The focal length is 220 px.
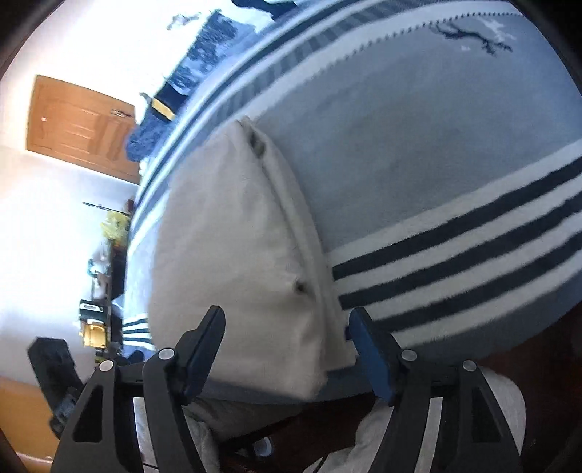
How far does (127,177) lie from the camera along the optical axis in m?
2.058

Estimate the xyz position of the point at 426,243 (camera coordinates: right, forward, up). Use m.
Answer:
(0.081, 0.113, 0.004)

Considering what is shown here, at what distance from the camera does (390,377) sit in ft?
0.208

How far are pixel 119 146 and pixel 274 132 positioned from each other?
2461 mm

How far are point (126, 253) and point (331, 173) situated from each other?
75.21 inches

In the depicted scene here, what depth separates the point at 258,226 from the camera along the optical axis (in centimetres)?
17.8

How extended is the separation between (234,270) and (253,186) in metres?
0.076

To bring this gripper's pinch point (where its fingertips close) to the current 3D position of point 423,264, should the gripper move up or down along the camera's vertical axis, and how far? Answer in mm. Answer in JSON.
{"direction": "up", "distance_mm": 28}

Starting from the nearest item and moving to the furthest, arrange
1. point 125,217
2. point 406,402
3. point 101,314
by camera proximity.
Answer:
point 406,402 < point 101,314 < point 125,217

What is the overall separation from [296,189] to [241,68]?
46.6cm

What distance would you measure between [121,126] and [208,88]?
1808 millimetres

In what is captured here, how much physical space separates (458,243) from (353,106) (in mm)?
146

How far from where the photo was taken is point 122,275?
141.7cm

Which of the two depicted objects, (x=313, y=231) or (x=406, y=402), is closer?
(x=406, y=402)

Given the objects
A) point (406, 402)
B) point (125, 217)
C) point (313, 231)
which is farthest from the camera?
point (125, 217)

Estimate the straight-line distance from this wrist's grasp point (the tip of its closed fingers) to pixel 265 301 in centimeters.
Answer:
3.5

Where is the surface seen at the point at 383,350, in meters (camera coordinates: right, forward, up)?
(0.037, 0.075, -0.039)

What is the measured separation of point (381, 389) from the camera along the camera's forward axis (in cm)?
6.5

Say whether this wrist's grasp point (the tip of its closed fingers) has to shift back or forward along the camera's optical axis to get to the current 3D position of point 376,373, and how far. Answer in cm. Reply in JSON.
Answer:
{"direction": "back", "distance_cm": 5.6}

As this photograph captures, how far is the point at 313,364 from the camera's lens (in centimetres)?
13.4

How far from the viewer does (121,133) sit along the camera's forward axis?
1544 mm

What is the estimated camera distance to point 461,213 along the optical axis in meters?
0.099

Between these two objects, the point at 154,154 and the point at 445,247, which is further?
the point at 154,154

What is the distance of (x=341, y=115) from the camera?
17.0 cm

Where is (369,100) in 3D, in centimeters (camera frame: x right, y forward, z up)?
(7.1, 15.3, 13.0)

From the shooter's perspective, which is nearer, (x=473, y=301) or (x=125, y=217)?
(x=473, y=301)

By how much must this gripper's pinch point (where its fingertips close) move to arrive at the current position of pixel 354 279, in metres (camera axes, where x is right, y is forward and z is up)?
(0.042, 0.009, 0.018)
